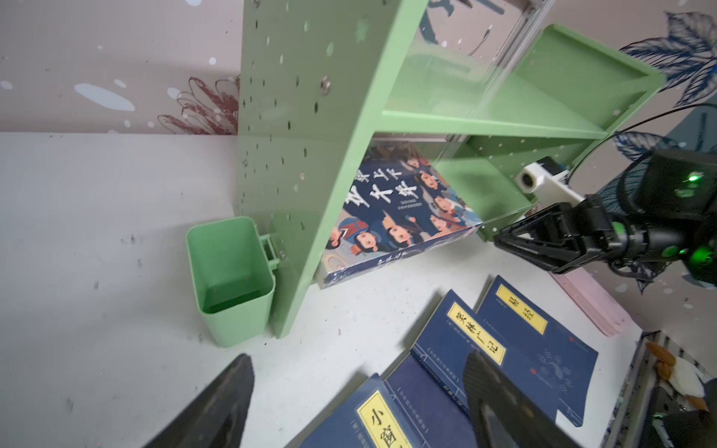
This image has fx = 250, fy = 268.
fingertips → the cartoon-cover book near column 404, row 213: 8.2 in.
lateral correction for the small green cup near column 232, row 257: Left.
lateral correction for the cover near column 454, row 335: Right 5.7 in.
the small green cup near column 232, row 257 approach depth from the gripper tips: 7.1 in.
